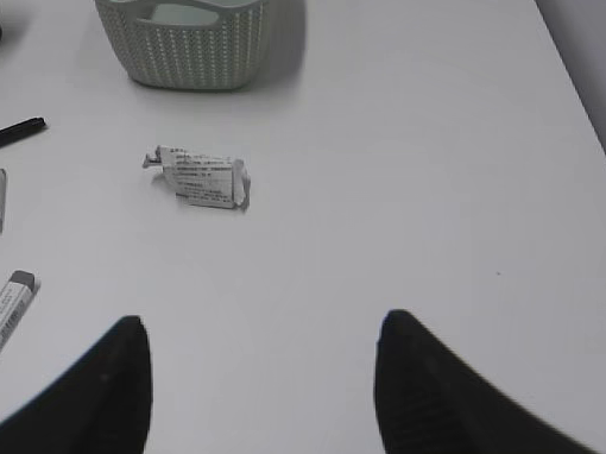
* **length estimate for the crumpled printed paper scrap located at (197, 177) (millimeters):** 66
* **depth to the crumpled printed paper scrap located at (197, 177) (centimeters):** 42.6
